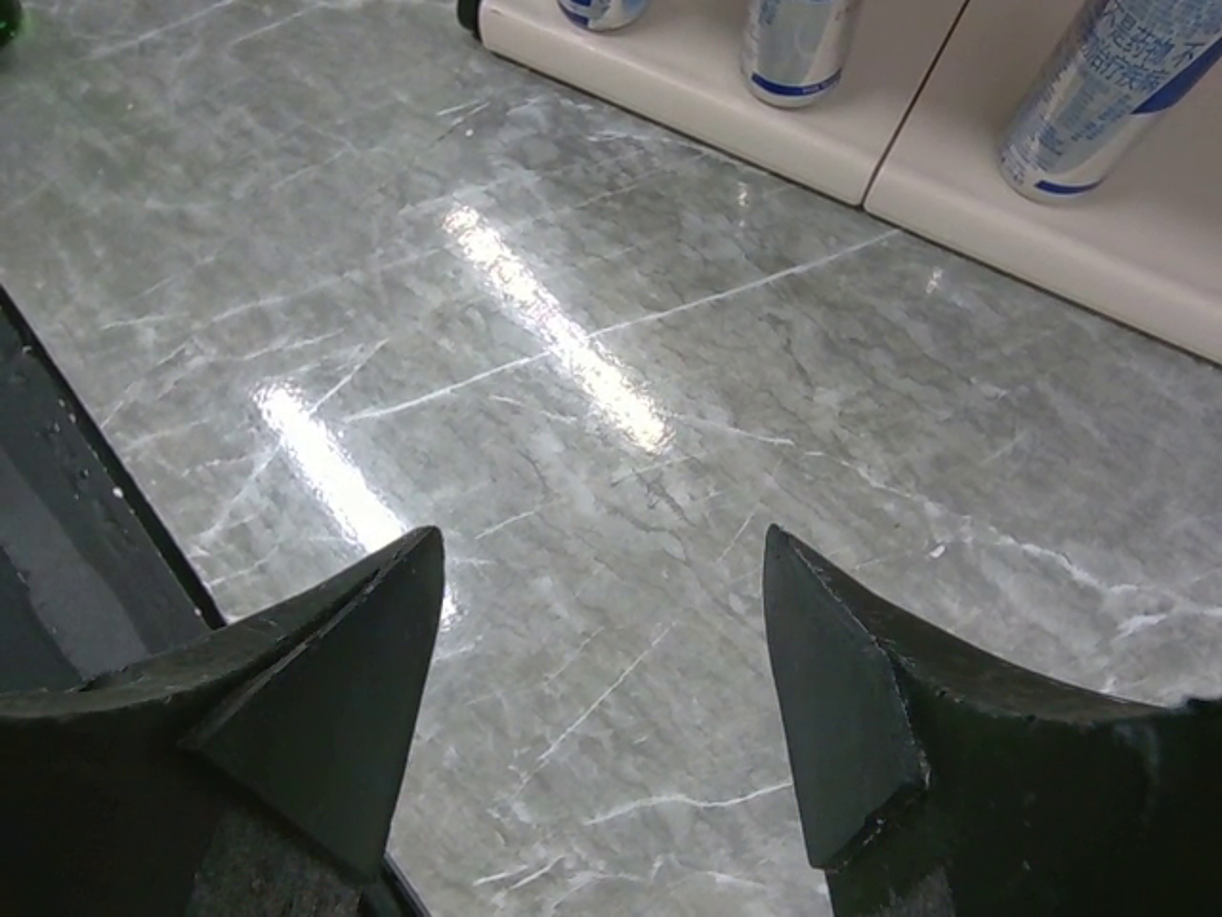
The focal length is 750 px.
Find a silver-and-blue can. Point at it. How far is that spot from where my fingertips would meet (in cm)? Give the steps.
Where the fingertips would meet: at (598, 548), depth ≈ 14.9 cm
Silver-and-blue can: at (1131, 58), depth ≈ 27.0 cm
Forward = object depth − fingertip depth = 27.0 − 14.9 = 12.1 cm
Right of the fingertips ≈ 18.9 cm
Down from the fingertips ≈ -16.2 cm
Total distance = √(forward² + right² + down²) = √(12.1² + 18.9² + (-16.2)²) = 27.7 cm
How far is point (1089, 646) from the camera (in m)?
0.332
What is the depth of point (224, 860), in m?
0.073
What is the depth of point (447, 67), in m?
0.427
